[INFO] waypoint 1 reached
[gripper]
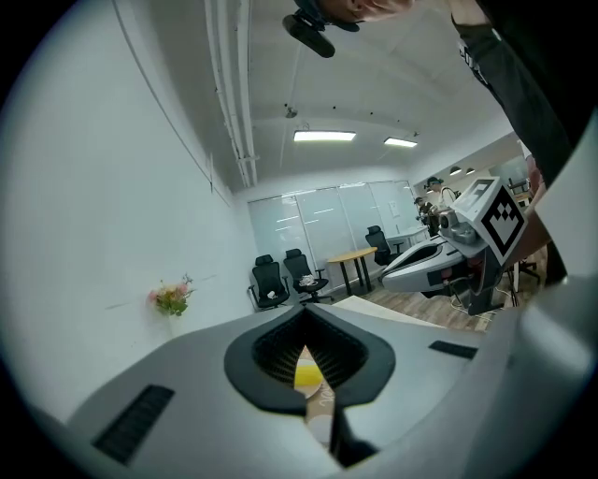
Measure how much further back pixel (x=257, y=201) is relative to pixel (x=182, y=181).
201 cm.
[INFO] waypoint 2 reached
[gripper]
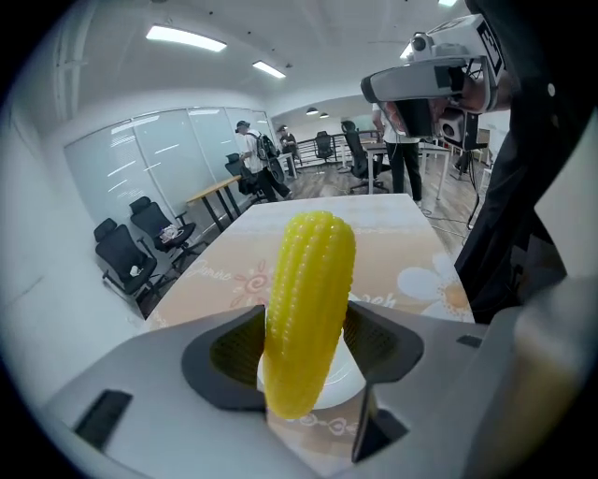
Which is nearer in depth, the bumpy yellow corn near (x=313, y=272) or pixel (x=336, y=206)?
The bumpy yellow corn near (x=313, y=272).
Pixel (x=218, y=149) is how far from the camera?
241 cm.
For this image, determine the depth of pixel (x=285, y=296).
8 cm.
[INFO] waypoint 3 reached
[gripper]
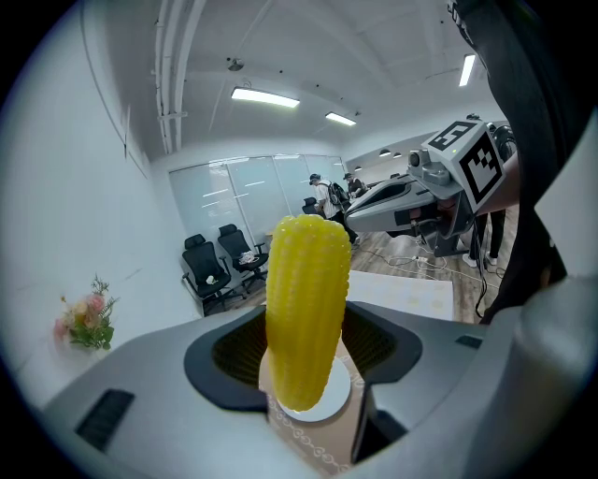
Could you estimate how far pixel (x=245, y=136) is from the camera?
247 cm.
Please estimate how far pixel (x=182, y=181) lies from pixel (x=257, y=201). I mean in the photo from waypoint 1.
203 cm.
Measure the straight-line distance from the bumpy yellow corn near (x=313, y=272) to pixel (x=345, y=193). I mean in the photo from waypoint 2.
248 cm.
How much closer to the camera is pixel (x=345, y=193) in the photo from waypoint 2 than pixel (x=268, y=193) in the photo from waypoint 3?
57 cm.
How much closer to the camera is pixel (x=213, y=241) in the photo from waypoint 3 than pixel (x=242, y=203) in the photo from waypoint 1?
53 cm.
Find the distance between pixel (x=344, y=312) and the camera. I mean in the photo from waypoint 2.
9 cm.
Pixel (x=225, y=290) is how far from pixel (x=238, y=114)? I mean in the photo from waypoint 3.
344 cm.
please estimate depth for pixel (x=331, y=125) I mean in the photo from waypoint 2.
391 cm.
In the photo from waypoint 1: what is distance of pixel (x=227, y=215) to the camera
200 cm.
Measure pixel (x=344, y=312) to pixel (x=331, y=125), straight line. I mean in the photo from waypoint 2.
543 cm.
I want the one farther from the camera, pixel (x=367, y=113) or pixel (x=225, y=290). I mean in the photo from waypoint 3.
Pixel (x=367, y=113).
